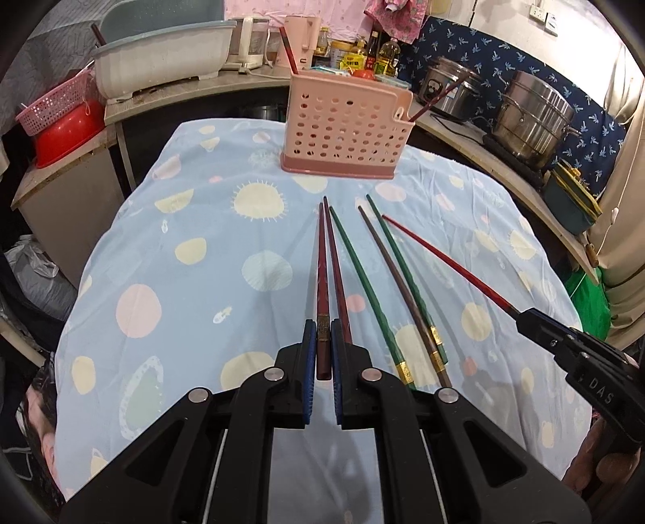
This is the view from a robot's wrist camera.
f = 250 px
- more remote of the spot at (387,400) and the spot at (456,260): The spot at (456,260).
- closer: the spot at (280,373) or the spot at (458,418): The spot at (458,418).
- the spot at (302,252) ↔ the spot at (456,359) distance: 192 mm.
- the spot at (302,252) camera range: 255 mm.
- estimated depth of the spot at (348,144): 325 mm.
